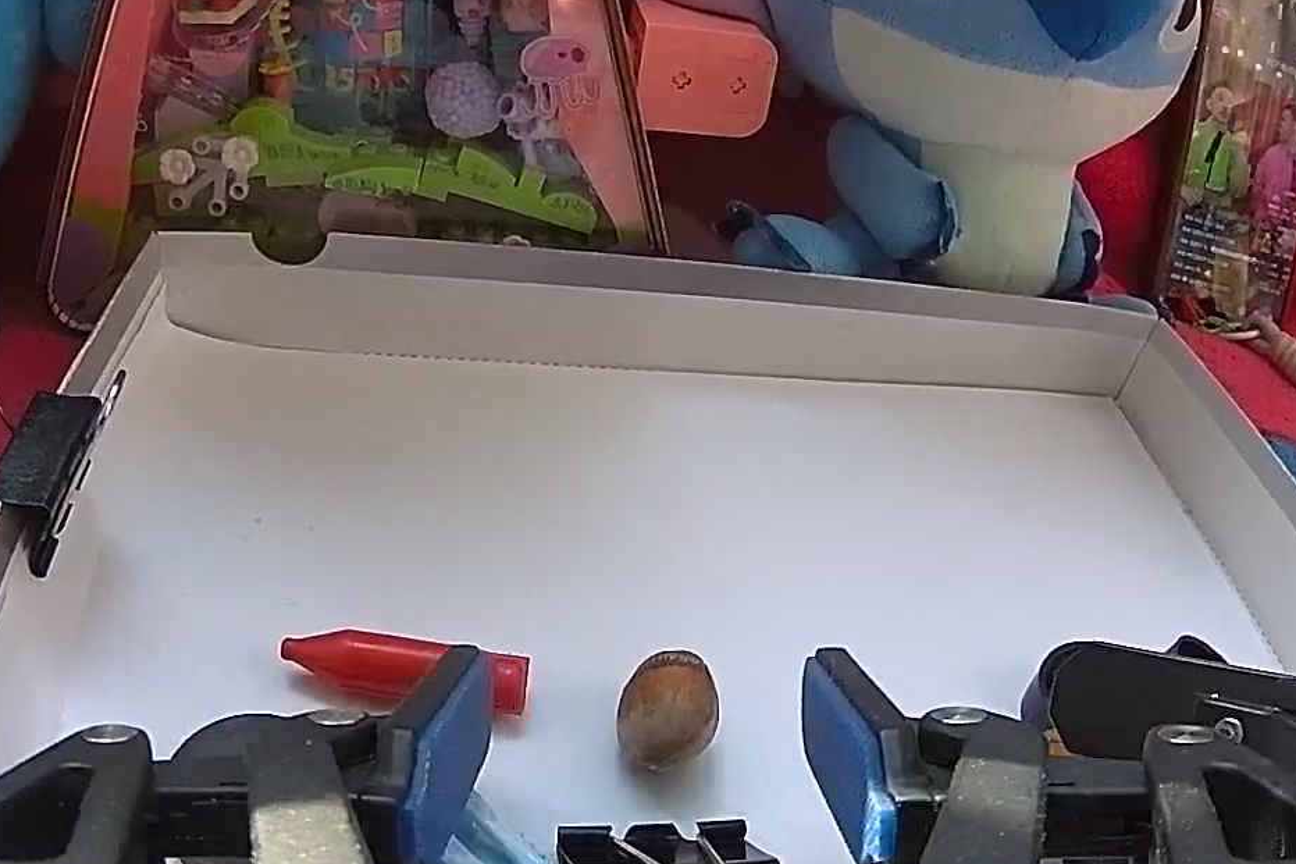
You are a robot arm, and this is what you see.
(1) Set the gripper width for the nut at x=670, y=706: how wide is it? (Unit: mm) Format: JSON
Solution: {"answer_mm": 18}
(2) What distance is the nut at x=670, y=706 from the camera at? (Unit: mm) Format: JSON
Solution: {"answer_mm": 175}
